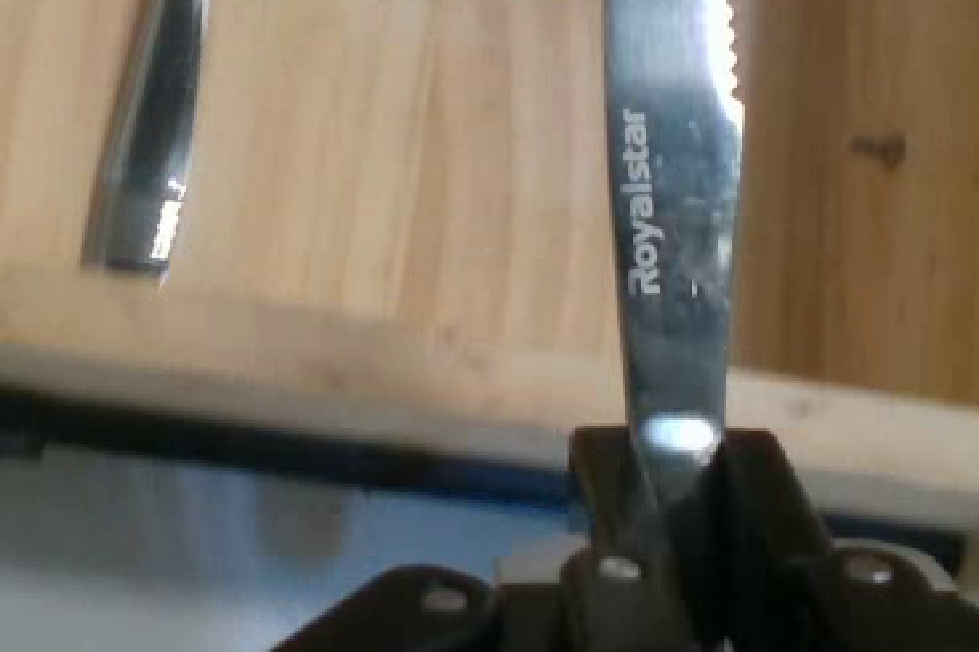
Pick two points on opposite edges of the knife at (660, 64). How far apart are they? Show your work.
True span: about 1.4 cm
Opposite edges: (609, 65), (736, 63)
Span in pixels = sqrt((736 - 609)^2 + (65 - 63)^2) = 127 px
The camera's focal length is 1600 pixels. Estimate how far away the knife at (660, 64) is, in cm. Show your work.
Depth = focal length * true span / span in pixels = 1600 * 1.4 / 127 = 17.6 cm
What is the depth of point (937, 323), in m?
0.318
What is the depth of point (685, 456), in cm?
17.4
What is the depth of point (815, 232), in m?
0.384
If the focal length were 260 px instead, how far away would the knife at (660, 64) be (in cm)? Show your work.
Depth = focal length * true span / span in pixels = 260 * 1.4 / 127 = 2.9 cm
